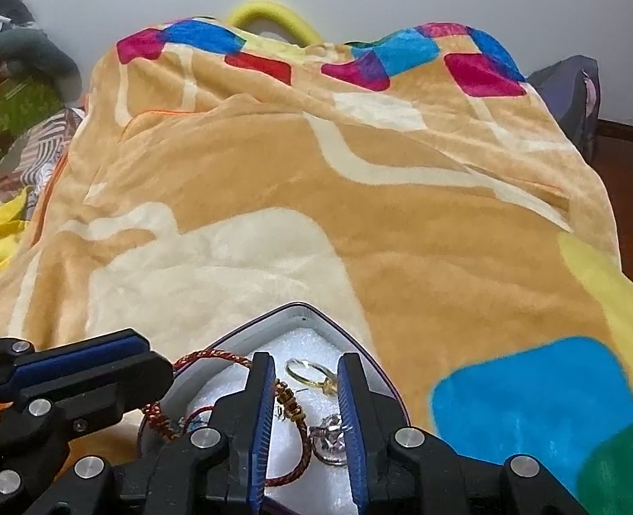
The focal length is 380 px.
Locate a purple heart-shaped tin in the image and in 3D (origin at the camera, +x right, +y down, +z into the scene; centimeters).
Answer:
[300,306], at (-0.7, 2.1, 16.8)

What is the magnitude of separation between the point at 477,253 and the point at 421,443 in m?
0.151

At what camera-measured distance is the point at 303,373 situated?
0.149 metres

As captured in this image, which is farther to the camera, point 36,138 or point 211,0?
point 211,0

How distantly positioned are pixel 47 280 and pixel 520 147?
512 mm

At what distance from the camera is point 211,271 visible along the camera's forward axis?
8.84 inches

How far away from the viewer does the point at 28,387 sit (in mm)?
84

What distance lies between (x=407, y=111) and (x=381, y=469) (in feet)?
1.643

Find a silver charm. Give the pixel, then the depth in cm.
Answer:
(330, 440), 12.7 cm

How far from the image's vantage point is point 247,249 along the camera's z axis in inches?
9.00

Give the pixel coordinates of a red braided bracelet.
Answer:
(214, 355)

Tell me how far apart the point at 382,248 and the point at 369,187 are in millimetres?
49

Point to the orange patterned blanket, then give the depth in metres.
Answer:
(373, 204), 0.235 metres

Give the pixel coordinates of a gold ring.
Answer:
(303, 372)

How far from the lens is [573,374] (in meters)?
0.142

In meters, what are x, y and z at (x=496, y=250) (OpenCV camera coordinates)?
(0.103, -0.005, 0.201)

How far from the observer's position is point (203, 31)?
578 mm

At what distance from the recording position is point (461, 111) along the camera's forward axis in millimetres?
478

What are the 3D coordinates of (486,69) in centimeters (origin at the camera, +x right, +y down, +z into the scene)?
(26.7, -29.5, 50.0)

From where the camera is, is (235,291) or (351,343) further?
(235,291)

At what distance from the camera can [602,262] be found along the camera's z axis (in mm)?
192

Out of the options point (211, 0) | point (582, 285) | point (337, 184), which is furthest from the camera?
point (211, 0)
